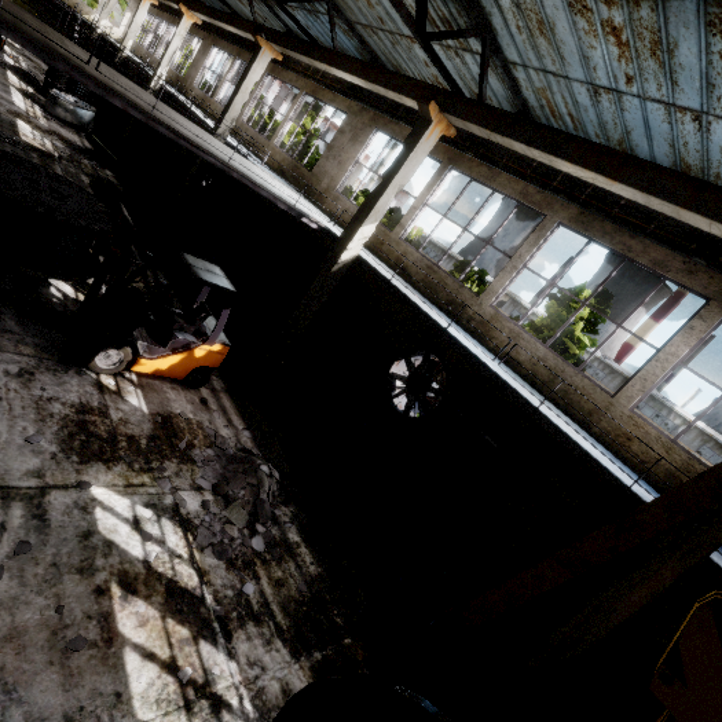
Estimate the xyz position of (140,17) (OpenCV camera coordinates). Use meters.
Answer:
(-14.37, -22.35, 27.80)

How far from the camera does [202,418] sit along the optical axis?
8.60m

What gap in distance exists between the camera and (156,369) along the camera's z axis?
8.37 metres

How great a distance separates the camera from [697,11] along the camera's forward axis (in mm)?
6079

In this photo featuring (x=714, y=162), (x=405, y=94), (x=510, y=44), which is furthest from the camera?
(x=405, y=94)

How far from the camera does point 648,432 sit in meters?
9.19

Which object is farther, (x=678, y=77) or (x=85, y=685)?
(x=678, y=77)

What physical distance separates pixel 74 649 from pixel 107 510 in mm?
1765

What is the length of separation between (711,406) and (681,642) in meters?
9.28

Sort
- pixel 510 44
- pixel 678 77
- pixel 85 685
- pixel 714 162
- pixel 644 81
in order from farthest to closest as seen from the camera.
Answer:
pixel 510 44
pixel 714 162
pixel 644 81
pixel 678 77
pixel 85 685

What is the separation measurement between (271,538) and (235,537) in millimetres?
681

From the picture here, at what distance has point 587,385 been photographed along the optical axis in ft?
32.9

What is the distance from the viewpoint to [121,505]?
5883 millimetres

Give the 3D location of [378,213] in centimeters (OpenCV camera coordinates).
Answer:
(42, -371, 1112)

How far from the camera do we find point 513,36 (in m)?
9.26

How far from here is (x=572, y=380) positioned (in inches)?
403

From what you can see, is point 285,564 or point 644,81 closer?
point 285,564

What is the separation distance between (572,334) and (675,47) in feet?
70.4

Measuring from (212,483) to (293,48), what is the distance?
14.7 m

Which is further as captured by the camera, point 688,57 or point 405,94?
point 405,94

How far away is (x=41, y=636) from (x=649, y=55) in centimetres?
1134

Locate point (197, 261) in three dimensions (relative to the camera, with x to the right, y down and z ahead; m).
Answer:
(-3.23, -1.94, 8.47)

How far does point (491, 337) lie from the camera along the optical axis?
458 inches
